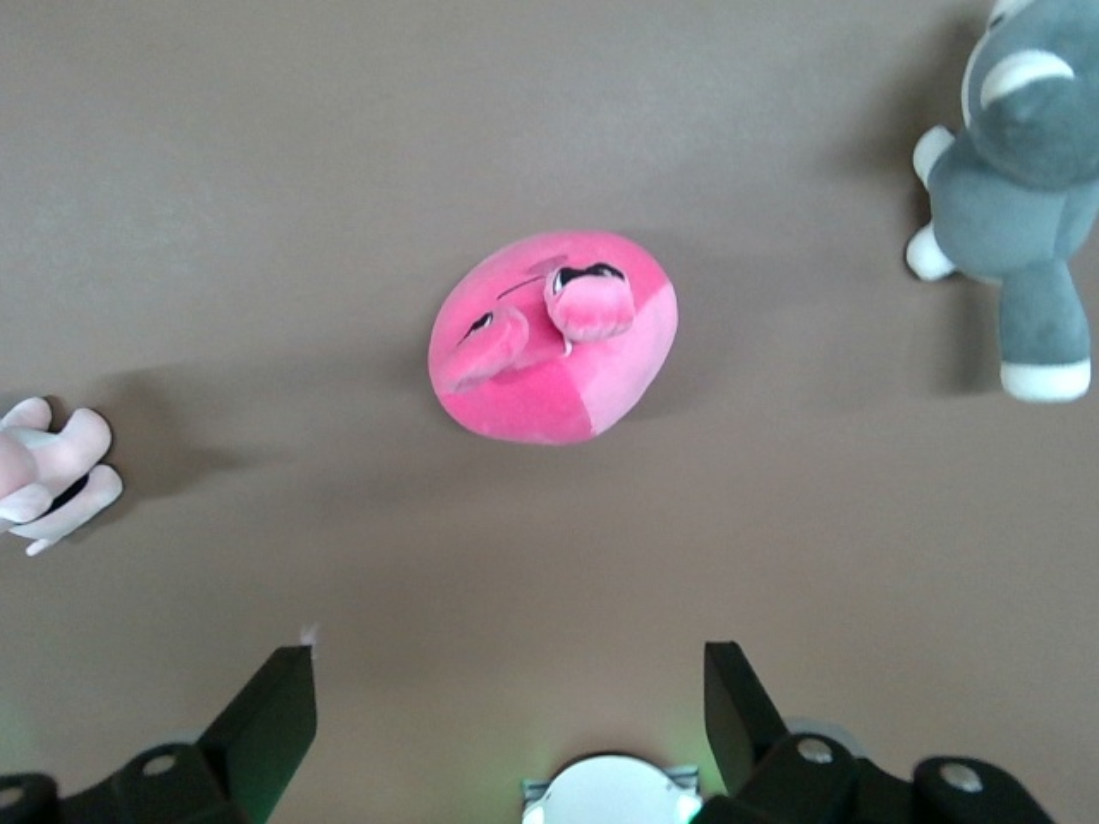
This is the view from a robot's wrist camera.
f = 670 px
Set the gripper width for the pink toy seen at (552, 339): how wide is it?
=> 17.3 cm
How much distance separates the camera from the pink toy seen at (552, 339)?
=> 40.7 cm
